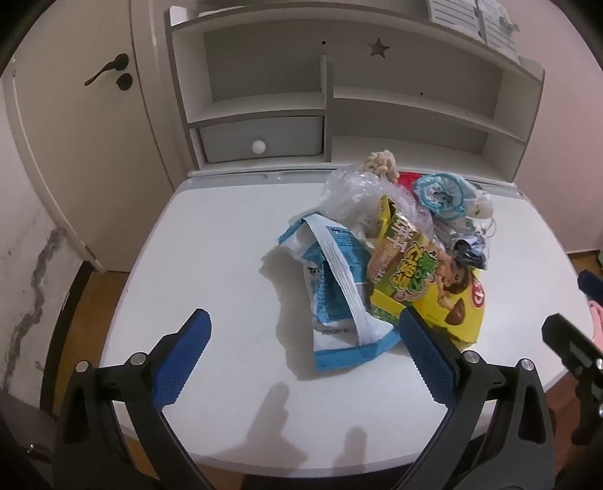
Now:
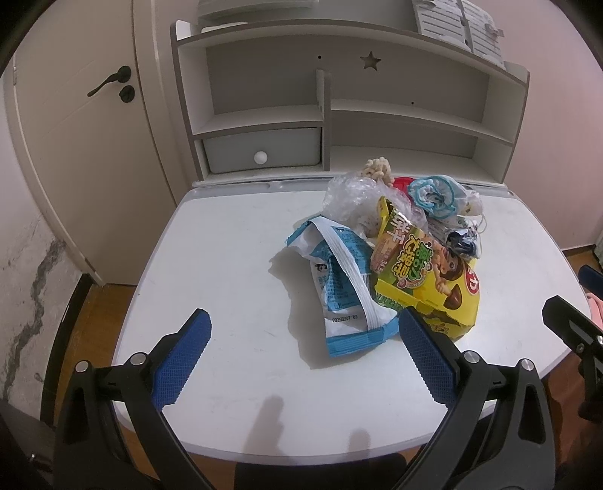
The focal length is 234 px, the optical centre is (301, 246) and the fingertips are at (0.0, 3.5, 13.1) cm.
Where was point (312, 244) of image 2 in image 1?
[305, 245]
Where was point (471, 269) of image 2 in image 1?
[477, 281]
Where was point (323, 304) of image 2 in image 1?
[312, 314]
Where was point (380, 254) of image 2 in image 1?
[379, 262]
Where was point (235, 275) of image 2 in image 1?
[225, 274]
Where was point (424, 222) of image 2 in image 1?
[430, 224]
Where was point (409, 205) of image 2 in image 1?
[413, 204]
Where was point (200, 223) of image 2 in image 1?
[192, 216]
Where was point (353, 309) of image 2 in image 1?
[344, 322]
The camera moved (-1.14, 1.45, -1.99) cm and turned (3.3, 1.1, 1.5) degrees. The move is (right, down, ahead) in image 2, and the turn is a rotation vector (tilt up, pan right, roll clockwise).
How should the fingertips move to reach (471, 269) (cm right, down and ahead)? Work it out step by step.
Same point in image 1: (477, 281)
Lens distortion: too large to triangulate
Depth ≈ 19.2 cm
Right of the camera ≈ 17.4 cm
Down from the camera ≈ 2.3 cm
Offset = (right, down, depth) - fingertips = (17.4, 2.3, 19.2) - (0.0, 3.5, 13.1) = (17.4, -1.2, 6.1) cm
Is that point where the fingertips would close? no
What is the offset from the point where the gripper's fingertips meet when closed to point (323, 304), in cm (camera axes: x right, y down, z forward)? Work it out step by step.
Same point in image 1: (312, 314)
Lens distortion: small
With the camera's turn undone = (312, 314) rotated by (-3.3, -1.1, -1.5) degrees = (310, 329)
Parallax in y = 329 - 304 = 25 px
Pixels from centre = 329 - 246 = 83 px
Depth = (focal length × move down - pixels from centre × move ahead) / parallax = (234 × 1.45 - 83 × (-1.99)) / 25 = (339.3 - (-165.17)) / 25 = 504.47 / 25 = 20.2 cm
Right of the camera = (x - centre x) × depth / focal length = (323 - 301) × 20.2 / 234 = 1.9 cm
Down from the camera = (y - centre y) × depth / focal length = (304 - 246) × 20.2 / 234 = 5.0 cm
Offset = (right, down, depth) - fingertips = (1.9, 5.0, 20.2) - (0.0, 3.5, 13.1) = (1.9, 1.5, 7.1) cm
Is that point where the fingertips would close? no
